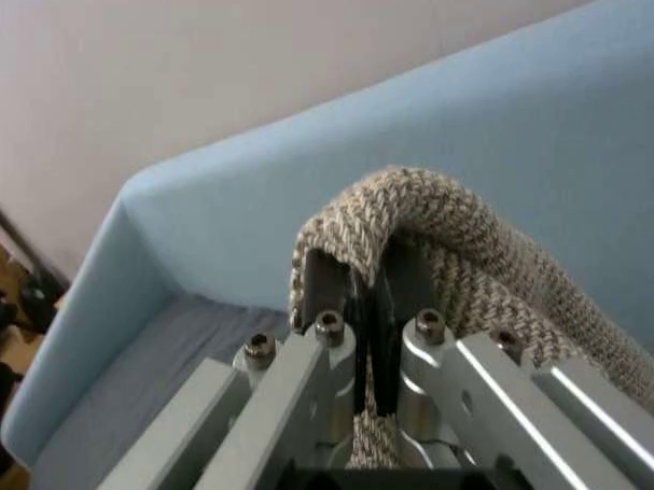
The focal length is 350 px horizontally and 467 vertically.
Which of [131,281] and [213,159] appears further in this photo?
[131,281]

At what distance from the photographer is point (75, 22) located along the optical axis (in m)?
1.024

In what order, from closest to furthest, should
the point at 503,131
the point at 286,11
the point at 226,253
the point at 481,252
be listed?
1. the point at 481,252
2. the point at 503,131
3. the point at 286,11
4. the point at 226,253

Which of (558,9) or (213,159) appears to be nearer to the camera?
(558,9)

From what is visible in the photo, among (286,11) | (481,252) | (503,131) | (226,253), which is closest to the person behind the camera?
(481,252)

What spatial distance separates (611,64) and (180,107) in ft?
3.148

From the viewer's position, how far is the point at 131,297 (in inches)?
48.03

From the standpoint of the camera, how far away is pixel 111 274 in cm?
117.3

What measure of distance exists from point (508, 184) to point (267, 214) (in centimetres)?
50.6

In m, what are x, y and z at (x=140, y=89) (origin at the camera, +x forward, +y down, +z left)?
(1.033, -0.348, 0.558)

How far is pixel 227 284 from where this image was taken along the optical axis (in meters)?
1.062

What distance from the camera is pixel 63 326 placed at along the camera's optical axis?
107.8cm

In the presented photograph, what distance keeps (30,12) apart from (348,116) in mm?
1177

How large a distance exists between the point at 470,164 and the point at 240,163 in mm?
501

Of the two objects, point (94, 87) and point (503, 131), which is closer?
point (503, 131)

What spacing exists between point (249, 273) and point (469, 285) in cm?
88.2

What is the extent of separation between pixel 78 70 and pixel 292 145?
36.56 inches

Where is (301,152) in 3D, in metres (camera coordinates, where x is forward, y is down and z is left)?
(0.678, -0.135, 0.050)

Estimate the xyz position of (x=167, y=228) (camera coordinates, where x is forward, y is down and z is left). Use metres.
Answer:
(1.124, -0.039, 0.516)

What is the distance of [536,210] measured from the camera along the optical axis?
1.571 ft

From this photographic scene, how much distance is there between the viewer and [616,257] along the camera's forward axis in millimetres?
450

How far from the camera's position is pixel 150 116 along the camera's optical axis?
3.536 feet

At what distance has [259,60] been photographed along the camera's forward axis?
78.3 centimetres
